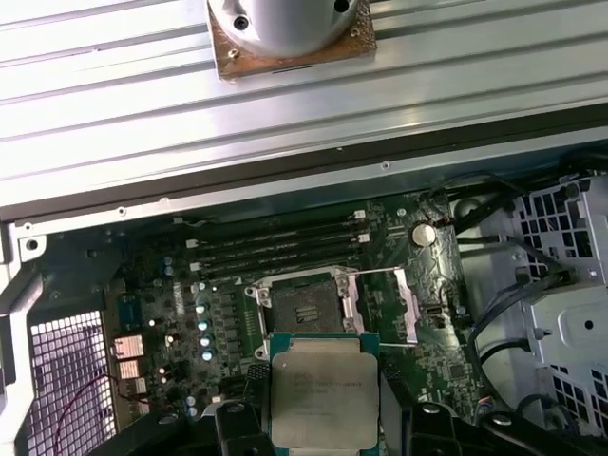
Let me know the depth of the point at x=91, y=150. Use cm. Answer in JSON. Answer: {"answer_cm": 37.3}
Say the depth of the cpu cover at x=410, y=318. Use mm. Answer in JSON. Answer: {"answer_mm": 330}
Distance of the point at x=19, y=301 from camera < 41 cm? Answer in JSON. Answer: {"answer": true}
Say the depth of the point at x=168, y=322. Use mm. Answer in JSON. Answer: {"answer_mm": 336}
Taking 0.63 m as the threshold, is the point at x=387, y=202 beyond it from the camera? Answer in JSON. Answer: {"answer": false}
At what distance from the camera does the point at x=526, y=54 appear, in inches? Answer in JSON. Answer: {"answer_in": 14.5}
